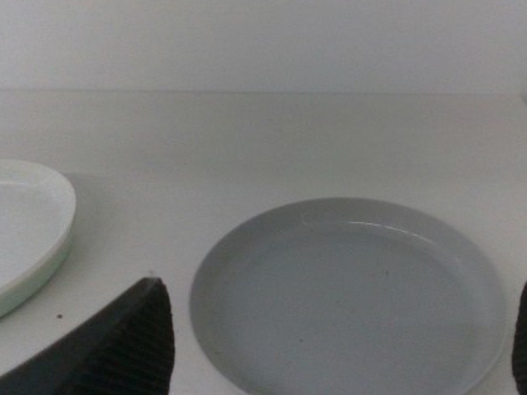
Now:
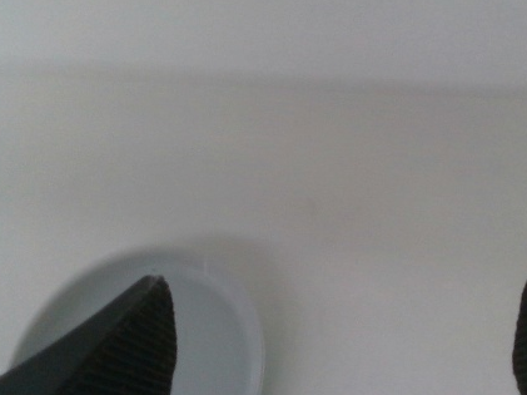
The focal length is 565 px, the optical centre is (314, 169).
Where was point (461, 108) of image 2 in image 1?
[283, 82]
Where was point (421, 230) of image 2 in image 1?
[242, 147]
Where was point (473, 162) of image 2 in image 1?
[292, 111]
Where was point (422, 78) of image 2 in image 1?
[249, 54]
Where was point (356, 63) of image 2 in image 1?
[191, 36]
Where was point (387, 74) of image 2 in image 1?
[219, 49]
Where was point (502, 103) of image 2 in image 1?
[318, 80]
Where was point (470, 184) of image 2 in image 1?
[288, 123]
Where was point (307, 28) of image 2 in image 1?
out of view
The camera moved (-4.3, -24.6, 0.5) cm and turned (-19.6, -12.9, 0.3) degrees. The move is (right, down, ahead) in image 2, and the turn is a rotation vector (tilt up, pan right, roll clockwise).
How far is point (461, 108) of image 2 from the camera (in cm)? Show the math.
In image 1: (283, 82)
Lens distortion: small
With the camera's turn undone = (283, 82) rotated by (19.6, 12.9, -0.3) degrees = (416, -140)
Parallax in y = -140 - 108 = -248 px
Pixels from centre = -140 - 169 = -309 px
Depth = (focal length * move down - pixels from centre * move ahead) / parallax = (565 * (-24.6) - (-309) * 0.5) / (-248) = (-13899 - (-154.5)) / (-248) = -13744.5 / (-248) = 55.4 cm
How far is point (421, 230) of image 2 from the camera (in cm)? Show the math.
In image 1: (242, 147)
Lens distortion: small
With the camera's turn undone = (242, 147) rotated by (19.6, 12.9, -0.3) degrees = (370, -58)
Parallax in y = -58 - 230 = -288 px
Pixels from centre = -58 - 169 = -227 px
Depth = (focal length * move down - pixels from centre * move ahead) / parallax = (565 * (-24.6) - (-227) * 0.5) / (-288) = (-13899 - (-113.5)) / (-288) = -13785.5 / (-288) = 47.9 cm
